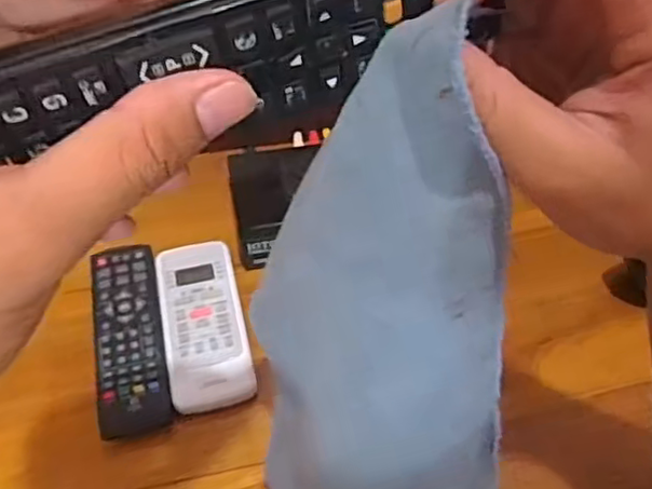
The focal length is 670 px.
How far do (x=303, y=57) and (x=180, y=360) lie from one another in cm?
31.5

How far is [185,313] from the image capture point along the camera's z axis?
478 millimetres

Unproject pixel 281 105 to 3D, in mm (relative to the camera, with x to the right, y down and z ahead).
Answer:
(-12, -38, 188)

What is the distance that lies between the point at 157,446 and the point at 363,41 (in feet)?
1.095

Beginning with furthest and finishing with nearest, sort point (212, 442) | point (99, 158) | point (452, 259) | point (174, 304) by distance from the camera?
point (174, 304) → point (212, 442) → point (452, 259) → point (99, 158)

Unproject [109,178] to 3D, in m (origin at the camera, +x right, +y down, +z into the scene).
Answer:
(-0.047, -0.014, 0.154)

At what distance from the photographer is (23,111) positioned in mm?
158

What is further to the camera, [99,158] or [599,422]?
[599,422]

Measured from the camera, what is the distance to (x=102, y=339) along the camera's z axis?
0.460 m

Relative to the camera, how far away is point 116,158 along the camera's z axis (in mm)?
155

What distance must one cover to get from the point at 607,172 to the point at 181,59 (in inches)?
4.46

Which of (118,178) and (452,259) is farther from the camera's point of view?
(452,259)

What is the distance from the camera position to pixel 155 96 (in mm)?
159

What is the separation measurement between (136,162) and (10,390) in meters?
0.378

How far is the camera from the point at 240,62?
17.2 cm

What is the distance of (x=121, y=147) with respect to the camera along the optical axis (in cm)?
15.5

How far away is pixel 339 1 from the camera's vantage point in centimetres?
17.0

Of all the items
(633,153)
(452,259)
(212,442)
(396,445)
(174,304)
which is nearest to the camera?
(633,153)

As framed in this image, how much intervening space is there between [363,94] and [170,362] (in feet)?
1.013

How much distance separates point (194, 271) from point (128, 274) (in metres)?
0.045

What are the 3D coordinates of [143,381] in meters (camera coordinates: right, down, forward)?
(-0.116, 0.088, 0.442)

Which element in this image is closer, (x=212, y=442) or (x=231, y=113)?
(x=231, y=113)

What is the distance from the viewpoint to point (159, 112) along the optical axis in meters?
0.158
